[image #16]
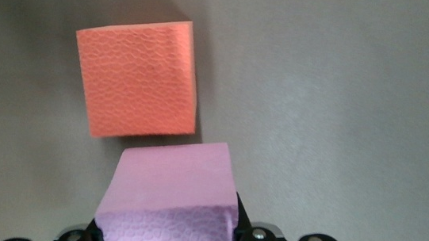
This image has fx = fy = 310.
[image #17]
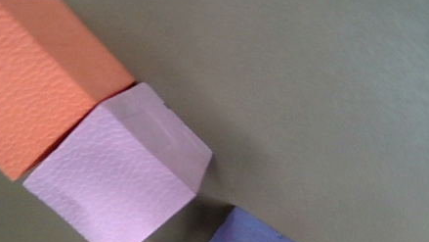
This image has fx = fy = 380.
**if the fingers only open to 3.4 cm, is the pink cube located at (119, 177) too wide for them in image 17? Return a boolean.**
true

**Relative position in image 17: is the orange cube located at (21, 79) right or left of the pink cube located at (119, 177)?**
left

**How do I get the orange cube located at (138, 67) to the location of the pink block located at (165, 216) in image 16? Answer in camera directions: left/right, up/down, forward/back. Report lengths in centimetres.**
1.9 cm right, 6.1 cm down and 4.3 cm back

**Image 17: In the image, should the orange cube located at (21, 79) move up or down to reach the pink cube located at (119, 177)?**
down

